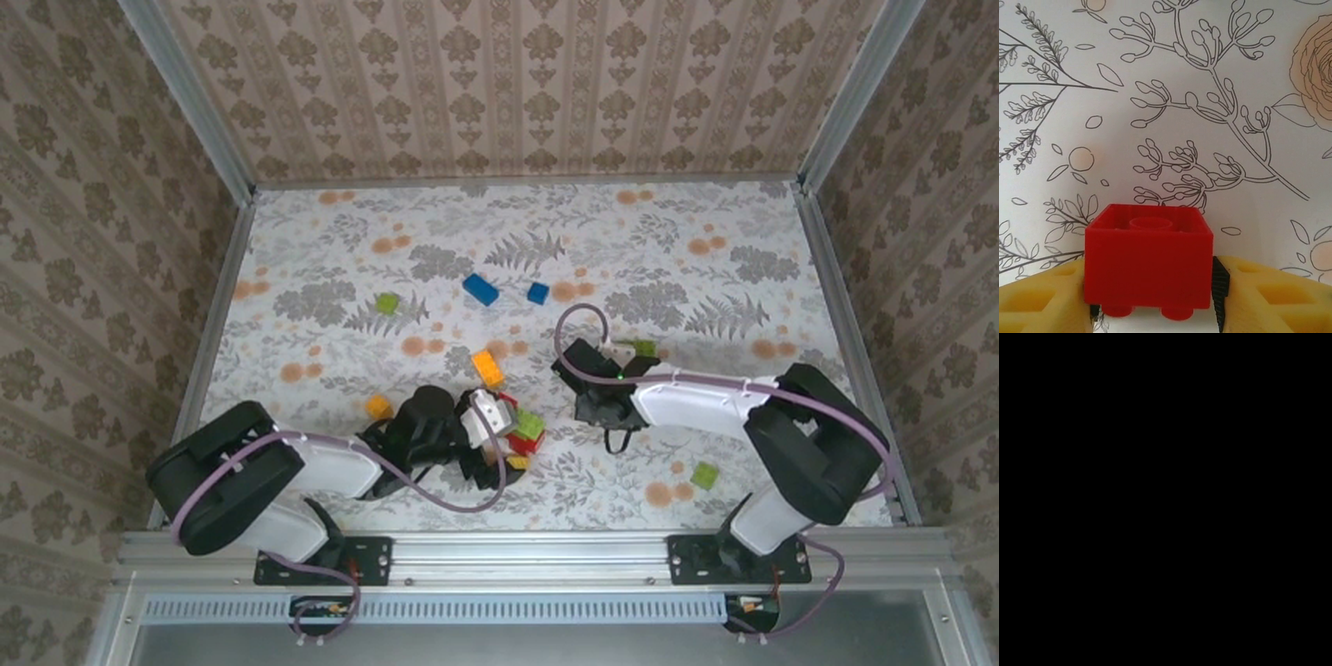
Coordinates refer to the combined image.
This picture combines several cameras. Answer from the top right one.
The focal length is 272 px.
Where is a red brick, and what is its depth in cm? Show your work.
Pixel: (1148, 260)
Opposite edges: (1085, 260), (1212, 264)
Span in pixels = sqrt((1212 - 1085)**2 + (264 - 260)**2) = 127 px
Physical span ~ 3.2 cm
Distance = focal length * physical span / span in pixels = 272 * 3.2 / 127 = 6.9 cm
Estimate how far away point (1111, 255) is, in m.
0.067
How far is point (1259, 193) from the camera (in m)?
0.095
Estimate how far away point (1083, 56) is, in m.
0.094
